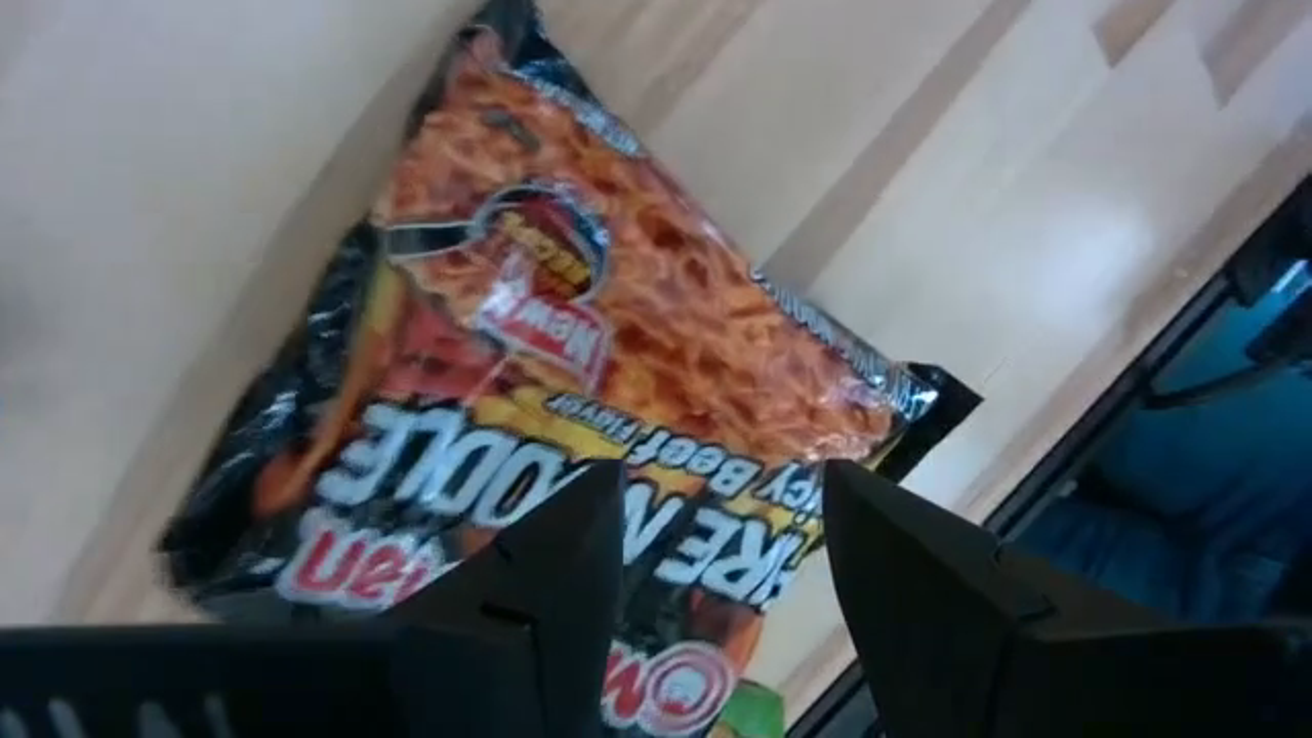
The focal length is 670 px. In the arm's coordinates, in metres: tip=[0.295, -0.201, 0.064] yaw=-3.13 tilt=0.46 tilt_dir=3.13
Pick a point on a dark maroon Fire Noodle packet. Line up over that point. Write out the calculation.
Dark maroon Fire Noodle packet: pixel (554, 349)
Going straight down, the gripper lands at: (655, 429)
Offset right in the image ≈ -0.018 m
Offset up in the image ≈ 0.018 m
Image right, in the arm's axes = (cos(yaw), sin(yaw)) = (cos(-3.13), sin(-3.13)) = (-1.000, -0.012)
Image up, in the arm's axes = (-sin(yaw), cos(yaw)) = (0.012, -1.000)
Move = offset right · image right + offset up · image up = -0.018 · (-1.000, -0.012) + 0.018 · (0.012, -1.000) = (0.018, -0.018) m
New position = tip + move = (0.295, -0.201) + (0.018, -0.018) = (0.313, -0.219) m
Length of the move = √(0.018² + (-0.018)²) = 0.025 m
Lined up already (within 0.02 m)? 0.025 ≥ 0.02, so no
